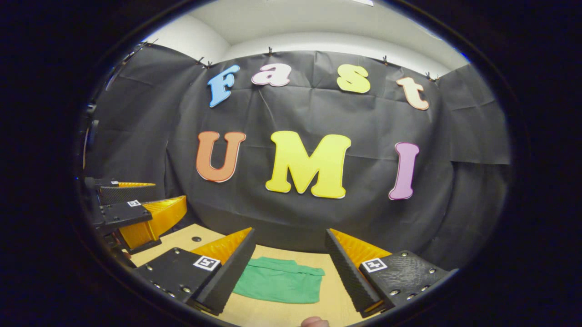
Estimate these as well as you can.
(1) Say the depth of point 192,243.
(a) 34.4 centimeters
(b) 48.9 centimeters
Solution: (b)
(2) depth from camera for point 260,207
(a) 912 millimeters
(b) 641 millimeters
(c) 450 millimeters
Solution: (b)
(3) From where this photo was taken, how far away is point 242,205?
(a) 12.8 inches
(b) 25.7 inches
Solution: (b)
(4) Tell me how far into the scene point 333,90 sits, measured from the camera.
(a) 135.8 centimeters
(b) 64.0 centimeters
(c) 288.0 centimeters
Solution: (b)
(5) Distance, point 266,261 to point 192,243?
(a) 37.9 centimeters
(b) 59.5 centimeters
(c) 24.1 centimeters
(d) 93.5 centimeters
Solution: (a)
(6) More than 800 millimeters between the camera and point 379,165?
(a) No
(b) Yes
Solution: (a)
